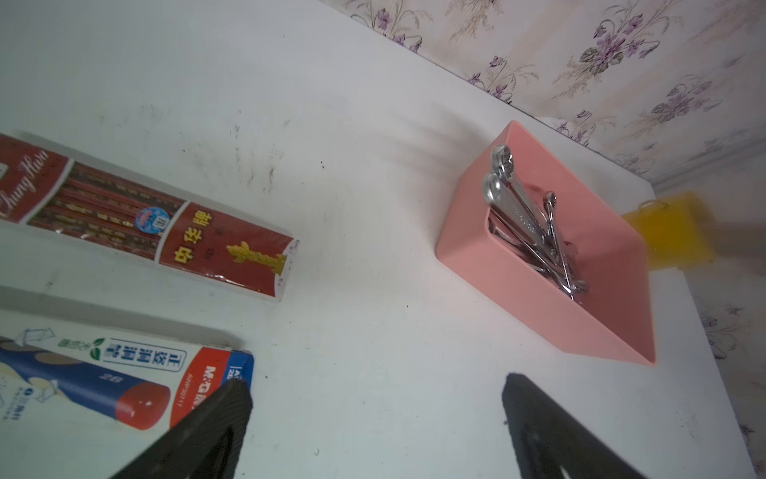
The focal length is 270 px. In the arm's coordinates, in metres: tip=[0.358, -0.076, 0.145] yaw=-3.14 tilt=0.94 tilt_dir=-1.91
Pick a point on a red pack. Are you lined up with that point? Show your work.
Red pack: pixel (144, 224)
Spot straight below the gripper: (307, 371)
Offset right in the picture ≈ -0.127 m
Offset up in the picture ≈ 0.093 m
Picture right, in the arm's axes = (cos(yaw), sin(yaw)) = (cos(-3.14), sin(-3.14)) = (-1.000, -0.002)
Picture up, in the arm's axes = (-sin(yaw), cos(yaw)) = (0.002, -1.000)
Move = offset right · picture right + offset up · picture up = -0.127 · (-1.000, -0.002) + 0.093 · (0.002, -1.000) = (0.127, -0.093) m
Target = tip + move = (0.358, -0.076) + (0.127, -0.093) = (0.485, -0.169) m
Distance to move = √(0.127² + (-0.093)²) = 0.157 m
Lined up (within 0.02 m)? 0.157 ≥ 0.02, so no
